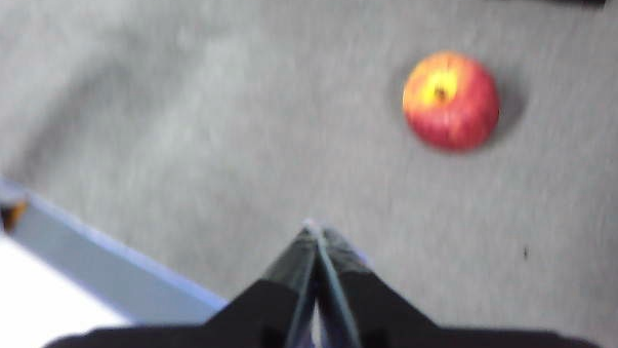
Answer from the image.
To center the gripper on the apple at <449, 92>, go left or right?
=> Right, judging by the image.
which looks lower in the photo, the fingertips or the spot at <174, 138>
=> The fingertips are lower in the photo.
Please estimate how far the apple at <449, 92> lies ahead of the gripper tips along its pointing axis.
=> 21 centimeters ahead.
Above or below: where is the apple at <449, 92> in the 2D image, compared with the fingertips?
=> The apple at <449, 92> appears above the fingertips in the 2D image.
